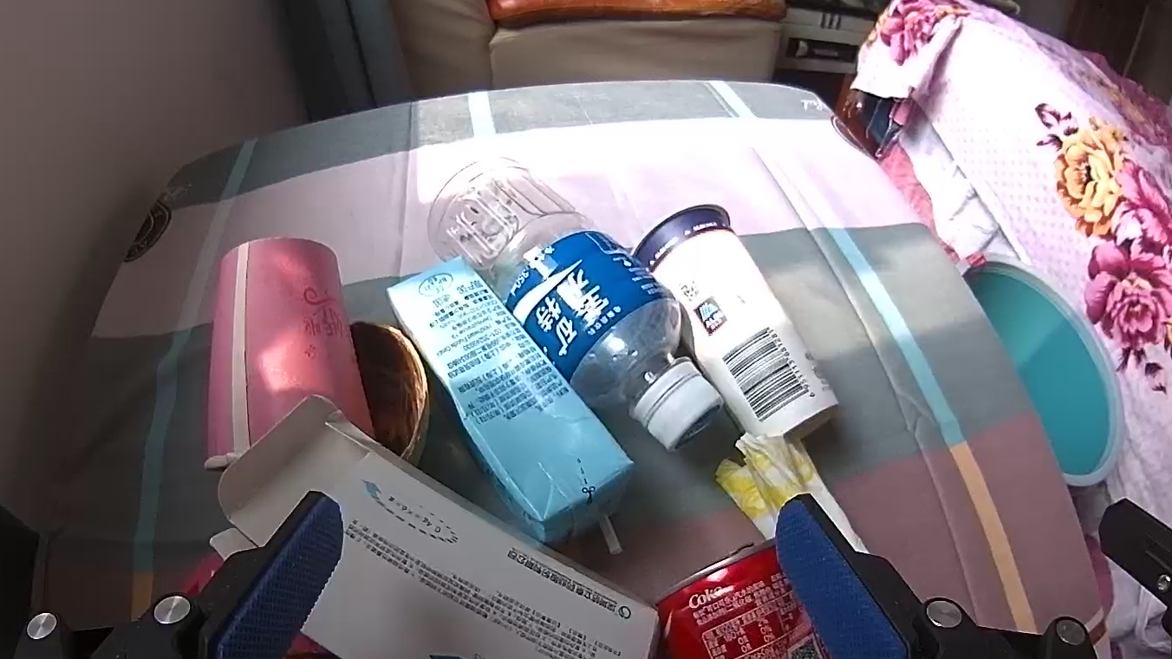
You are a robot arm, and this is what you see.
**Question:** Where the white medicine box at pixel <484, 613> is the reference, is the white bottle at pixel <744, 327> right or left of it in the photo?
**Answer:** Right

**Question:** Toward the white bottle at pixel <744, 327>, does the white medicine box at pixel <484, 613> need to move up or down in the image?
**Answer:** Up

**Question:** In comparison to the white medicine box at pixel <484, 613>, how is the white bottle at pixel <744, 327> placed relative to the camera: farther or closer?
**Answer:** Farther

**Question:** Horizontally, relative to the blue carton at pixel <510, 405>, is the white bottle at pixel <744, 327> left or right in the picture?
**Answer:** Right

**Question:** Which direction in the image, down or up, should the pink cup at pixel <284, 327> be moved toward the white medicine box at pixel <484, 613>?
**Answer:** Down

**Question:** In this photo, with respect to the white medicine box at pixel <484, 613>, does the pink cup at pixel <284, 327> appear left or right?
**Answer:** Left

